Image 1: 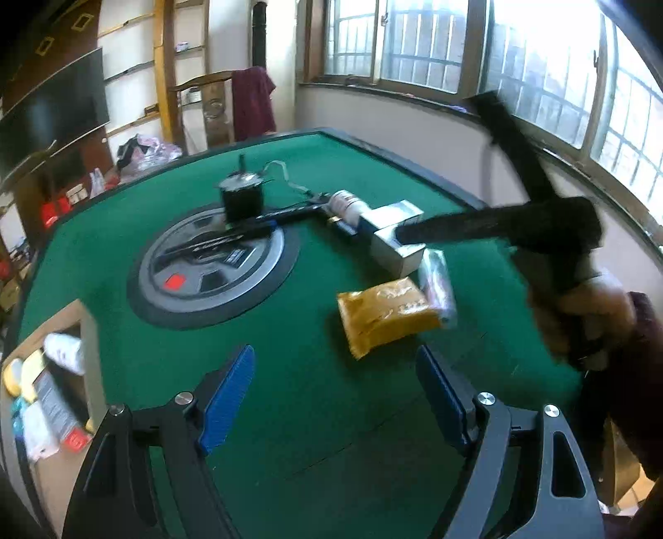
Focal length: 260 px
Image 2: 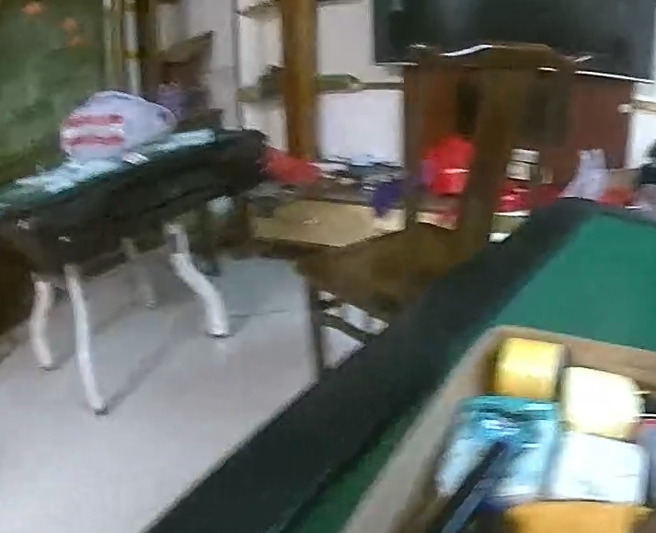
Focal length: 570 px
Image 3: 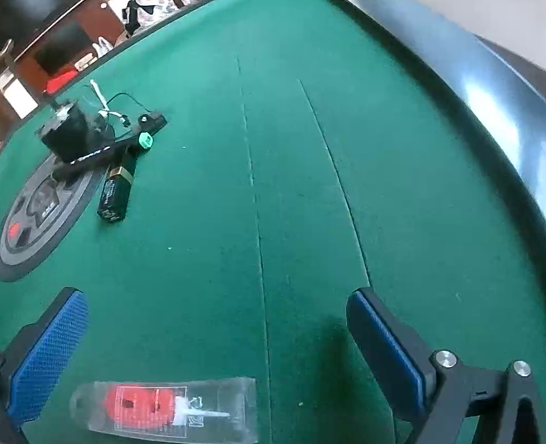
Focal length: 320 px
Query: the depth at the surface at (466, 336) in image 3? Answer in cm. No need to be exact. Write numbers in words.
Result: eleven centimetres
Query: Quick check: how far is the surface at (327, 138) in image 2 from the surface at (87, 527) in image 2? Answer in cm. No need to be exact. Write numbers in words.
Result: two hundred twenty-two centimetres
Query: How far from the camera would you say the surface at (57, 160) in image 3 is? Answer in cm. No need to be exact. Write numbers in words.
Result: thirty-five centimetres
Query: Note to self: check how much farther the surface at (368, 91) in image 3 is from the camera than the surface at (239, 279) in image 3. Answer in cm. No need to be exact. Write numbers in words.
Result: four centimetres
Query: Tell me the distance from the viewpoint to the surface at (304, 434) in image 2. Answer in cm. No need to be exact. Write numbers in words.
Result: thirty-three centimetres
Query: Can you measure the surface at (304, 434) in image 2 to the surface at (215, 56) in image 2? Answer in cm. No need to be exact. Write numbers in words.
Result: three hundred nineteen centimetres
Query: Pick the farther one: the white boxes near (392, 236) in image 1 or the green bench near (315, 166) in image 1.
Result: the green bench
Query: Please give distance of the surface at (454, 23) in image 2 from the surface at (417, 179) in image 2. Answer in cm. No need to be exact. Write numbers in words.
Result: one hundred fifty-seven centimetres
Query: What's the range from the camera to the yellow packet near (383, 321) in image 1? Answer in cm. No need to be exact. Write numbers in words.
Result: nineteen centimetres
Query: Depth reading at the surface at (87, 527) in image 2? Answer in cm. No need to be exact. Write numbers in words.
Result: one hundred twenty-three centimetres
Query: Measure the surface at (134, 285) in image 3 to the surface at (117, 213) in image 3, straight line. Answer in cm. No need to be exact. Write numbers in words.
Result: seven centimetres
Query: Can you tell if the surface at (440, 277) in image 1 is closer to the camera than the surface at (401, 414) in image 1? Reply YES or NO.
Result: NO
